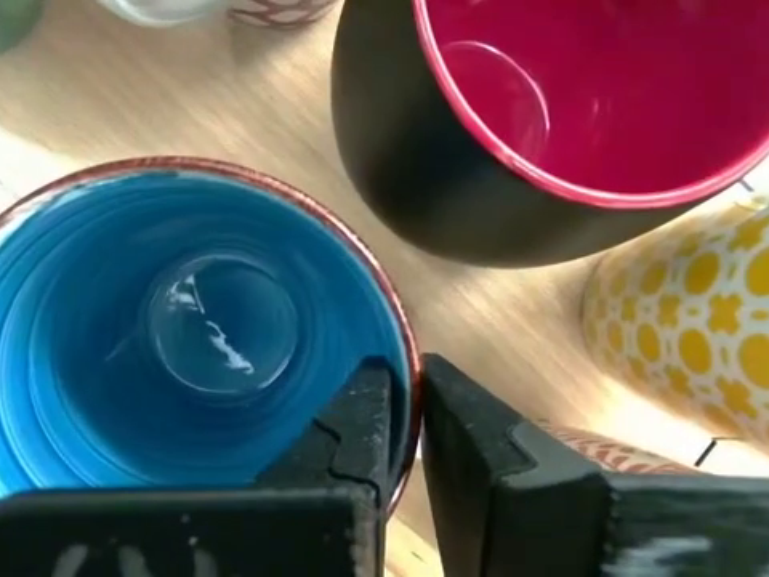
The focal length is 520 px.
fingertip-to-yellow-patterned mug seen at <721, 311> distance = 3.2 in
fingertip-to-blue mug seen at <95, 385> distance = 3.0 in
